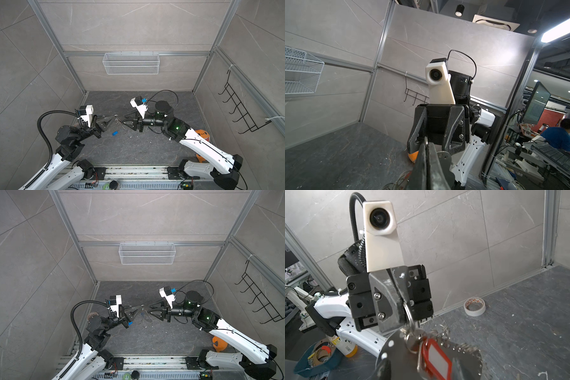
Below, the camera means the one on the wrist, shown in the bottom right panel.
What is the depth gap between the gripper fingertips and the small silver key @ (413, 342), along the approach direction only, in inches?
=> 0.4 in
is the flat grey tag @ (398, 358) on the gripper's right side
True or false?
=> false
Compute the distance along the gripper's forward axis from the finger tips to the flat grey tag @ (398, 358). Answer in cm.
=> 0.6 cm
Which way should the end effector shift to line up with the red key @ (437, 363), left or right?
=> right
